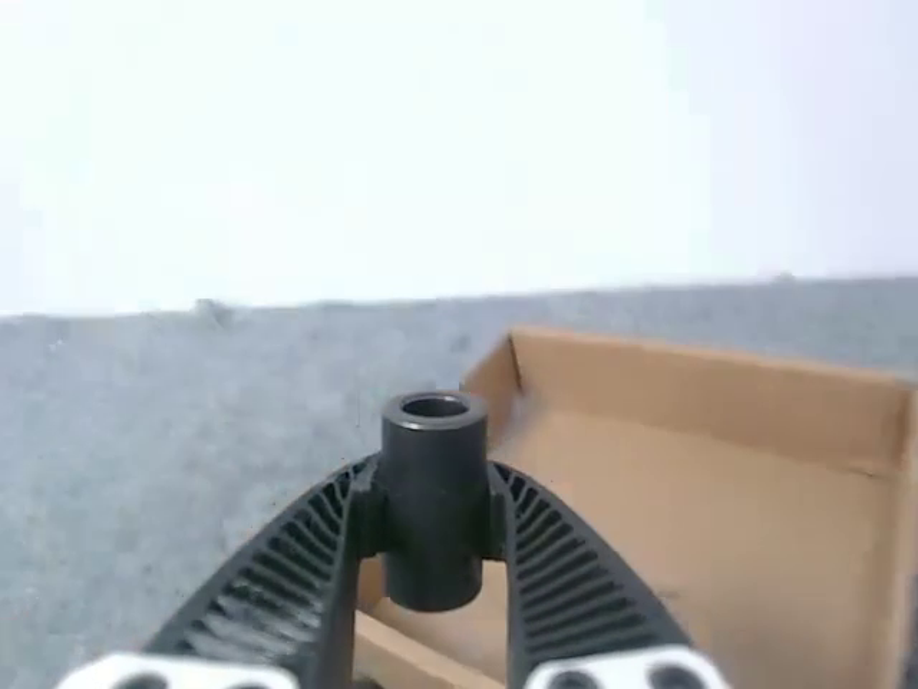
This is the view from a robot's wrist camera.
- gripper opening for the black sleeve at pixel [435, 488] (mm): 18
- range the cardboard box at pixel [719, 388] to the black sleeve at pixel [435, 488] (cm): 19
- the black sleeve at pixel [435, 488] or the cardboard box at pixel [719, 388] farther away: cardboard box
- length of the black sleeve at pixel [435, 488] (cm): 4
